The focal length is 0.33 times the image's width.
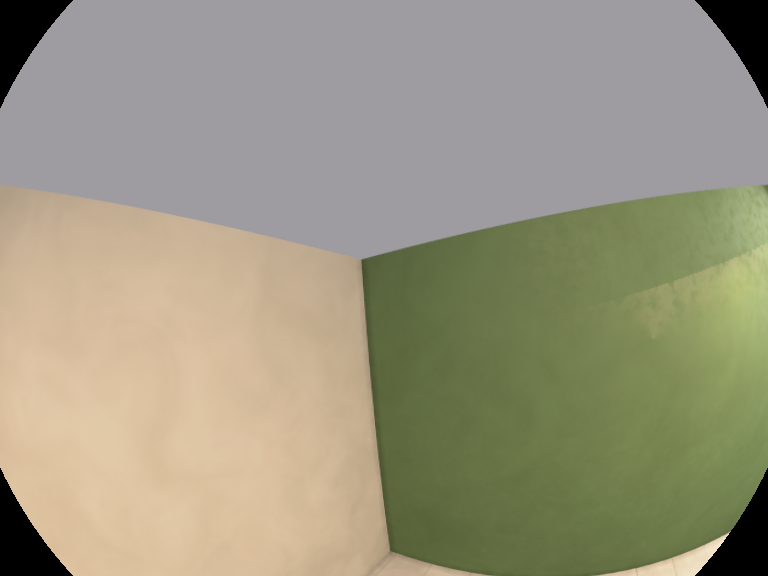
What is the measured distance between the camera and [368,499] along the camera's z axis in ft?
3.969

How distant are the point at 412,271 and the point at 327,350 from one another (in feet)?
1.970

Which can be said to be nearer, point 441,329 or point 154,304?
point 154,304

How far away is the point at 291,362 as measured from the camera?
1.019 metres

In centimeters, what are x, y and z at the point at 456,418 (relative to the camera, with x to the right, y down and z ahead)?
(36.7, 66.0, 114.3)

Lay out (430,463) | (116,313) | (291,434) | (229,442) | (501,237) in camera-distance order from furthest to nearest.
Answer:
(430,463) > (501,237) > (291,434) > (229,442) > (116,313)

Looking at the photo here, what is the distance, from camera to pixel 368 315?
4.895 ft

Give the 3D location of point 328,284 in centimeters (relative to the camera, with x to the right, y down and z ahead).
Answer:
(-28.4, -1.8, 128.8)

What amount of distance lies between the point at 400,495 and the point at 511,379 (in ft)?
3.458

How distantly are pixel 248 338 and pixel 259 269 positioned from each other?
0.928 ft

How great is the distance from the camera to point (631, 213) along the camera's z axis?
2.401 feet

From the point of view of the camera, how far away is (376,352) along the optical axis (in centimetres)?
144.1

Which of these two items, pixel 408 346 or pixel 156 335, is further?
pixel 408 346

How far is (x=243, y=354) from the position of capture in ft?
2.752

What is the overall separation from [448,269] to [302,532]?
153.2 cm

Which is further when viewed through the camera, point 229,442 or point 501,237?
point 501,237

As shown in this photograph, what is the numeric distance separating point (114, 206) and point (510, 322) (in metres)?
1.610

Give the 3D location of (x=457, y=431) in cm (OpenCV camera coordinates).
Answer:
(37.6, 73.5, 113.0)

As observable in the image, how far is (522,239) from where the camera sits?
1.042m

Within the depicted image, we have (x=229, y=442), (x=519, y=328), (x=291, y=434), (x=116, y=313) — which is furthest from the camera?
(x=519, y=328)

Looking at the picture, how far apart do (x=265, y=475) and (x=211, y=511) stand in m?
0.293

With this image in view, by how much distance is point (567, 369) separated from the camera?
2.884 ft

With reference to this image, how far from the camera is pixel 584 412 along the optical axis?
79.9 cm
